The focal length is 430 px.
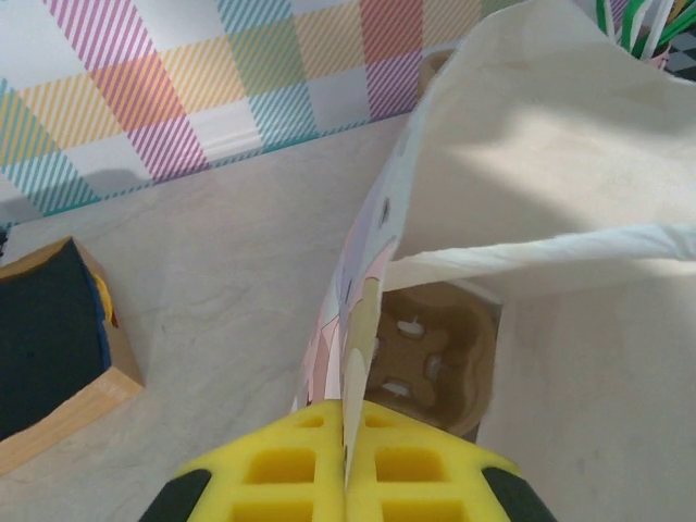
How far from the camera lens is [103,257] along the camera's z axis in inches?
21.85

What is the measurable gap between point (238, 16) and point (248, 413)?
0.462 metres

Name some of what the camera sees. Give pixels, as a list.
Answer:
- white paper bag (544,141)

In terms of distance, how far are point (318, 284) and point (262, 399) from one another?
0.139 metres

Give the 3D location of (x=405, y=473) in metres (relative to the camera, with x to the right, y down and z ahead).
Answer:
(0.011, 0.035, 0.071)

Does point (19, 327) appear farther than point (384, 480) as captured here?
Yes

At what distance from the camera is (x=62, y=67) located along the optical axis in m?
0.509

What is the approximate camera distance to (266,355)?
0.438 m

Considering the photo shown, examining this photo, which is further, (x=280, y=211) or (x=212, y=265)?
(x=280, y=211)

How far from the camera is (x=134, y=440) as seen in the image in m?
0.399

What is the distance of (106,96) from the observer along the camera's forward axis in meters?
0.545

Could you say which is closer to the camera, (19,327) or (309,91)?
(19,327)

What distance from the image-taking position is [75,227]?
1.963ft

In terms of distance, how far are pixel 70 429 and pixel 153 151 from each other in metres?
0.386

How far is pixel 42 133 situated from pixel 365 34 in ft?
1.475

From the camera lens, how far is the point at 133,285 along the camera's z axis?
1.698 feet

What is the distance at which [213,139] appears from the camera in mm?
630

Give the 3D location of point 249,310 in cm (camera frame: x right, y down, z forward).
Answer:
(-10.2, 5.3, 47.4)
